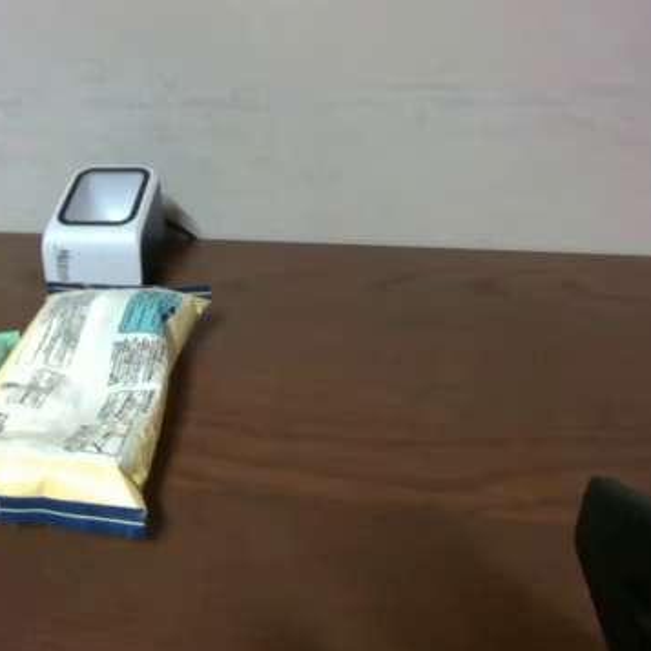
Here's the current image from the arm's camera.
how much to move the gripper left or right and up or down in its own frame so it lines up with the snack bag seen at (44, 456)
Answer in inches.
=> 4.4in to the left / 4.4in down
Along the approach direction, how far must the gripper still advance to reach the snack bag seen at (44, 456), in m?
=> 0.170m
